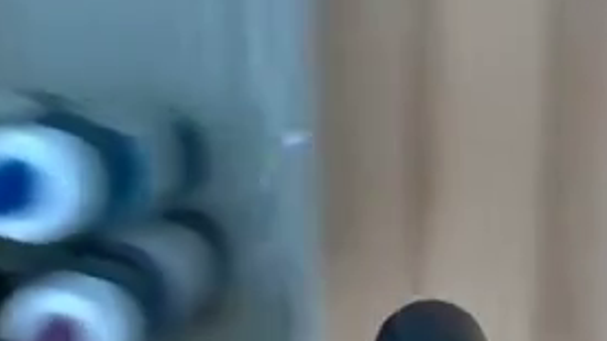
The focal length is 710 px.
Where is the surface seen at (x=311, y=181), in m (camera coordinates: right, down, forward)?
(0.003, 0.004, 0.257)

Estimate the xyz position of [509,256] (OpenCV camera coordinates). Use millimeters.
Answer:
(75, 31, 251)

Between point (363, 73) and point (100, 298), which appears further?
point (363, 73)

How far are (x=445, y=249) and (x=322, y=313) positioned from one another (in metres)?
0.05

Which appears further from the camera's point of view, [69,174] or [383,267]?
[383,267]

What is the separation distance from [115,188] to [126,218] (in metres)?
0.01

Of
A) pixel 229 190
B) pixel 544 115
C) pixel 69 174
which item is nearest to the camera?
pixel 69 174

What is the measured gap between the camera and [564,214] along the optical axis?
24.5 cm

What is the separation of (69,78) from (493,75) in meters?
0.15

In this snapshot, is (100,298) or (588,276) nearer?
(100,298)

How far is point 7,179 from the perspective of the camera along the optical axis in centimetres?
16.5

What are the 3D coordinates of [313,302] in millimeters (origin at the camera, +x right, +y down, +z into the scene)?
(4, 49, 262)

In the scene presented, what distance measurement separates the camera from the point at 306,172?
0.26 meters

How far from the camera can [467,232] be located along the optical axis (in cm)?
25.2

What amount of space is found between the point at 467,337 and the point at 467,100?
0.15m

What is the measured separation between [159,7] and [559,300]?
0.17 metres

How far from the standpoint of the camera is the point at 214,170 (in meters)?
0.26

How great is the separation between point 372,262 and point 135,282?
0.10 metres

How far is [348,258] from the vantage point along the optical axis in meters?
0.26

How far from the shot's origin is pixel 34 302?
17.1cm

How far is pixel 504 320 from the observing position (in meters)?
0.26

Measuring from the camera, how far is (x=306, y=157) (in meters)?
0.26

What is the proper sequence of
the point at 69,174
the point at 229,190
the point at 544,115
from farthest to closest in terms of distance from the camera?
the point at 229,190, the point at 544,115, the point at 69,174
